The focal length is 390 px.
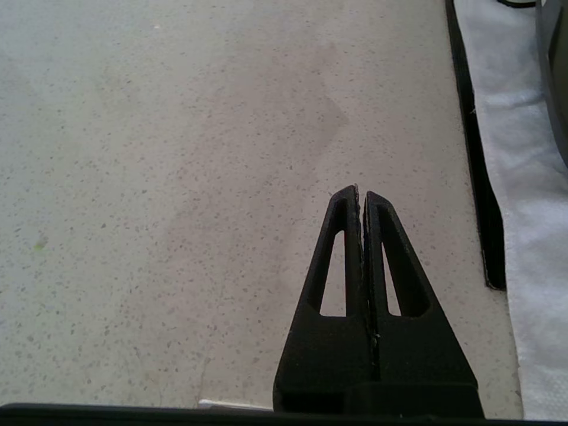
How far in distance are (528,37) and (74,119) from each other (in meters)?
0.513

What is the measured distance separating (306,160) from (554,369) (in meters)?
0.272

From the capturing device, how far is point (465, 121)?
398 mm

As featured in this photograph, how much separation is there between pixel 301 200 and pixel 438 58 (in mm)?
275

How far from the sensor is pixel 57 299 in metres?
0.324

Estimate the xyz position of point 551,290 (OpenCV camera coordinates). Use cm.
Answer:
(21.6, 6.2, 29.0)

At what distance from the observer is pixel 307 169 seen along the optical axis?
14.84 inches

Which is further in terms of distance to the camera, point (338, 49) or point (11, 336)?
point (338, 49)

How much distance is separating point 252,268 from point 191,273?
5.0cm

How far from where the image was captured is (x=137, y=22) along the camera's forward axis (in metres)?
0.530

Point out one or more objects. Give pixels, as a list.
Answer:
- black power cord [475,160]

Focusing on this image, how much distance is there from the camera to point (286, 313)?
30.1 centimetres

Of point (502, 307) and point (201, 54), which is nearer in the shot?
point (502, 307)

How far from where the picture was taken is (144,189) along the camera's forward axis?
37.6 cm

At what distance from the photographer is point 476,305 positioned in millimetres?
292

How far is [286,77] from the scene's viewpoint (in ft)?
1.495

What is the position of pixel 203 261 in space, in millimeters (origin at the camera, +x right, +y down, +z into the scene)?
(-67, 41, 331)
